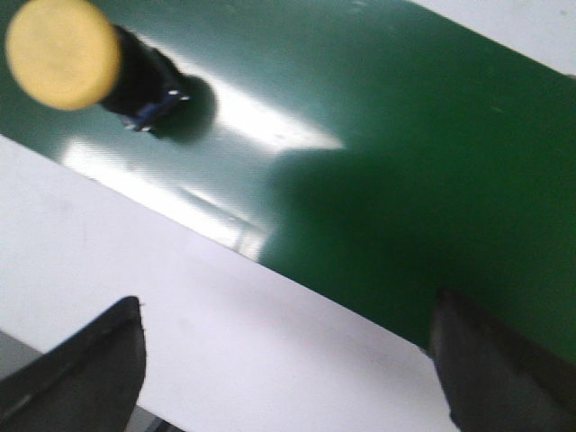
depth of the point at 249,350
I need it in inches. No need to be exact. 12
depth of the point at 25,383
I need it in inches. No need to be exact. 3
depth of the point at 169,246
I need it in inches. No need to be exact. 12
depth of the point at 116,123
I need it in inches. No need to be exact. 9
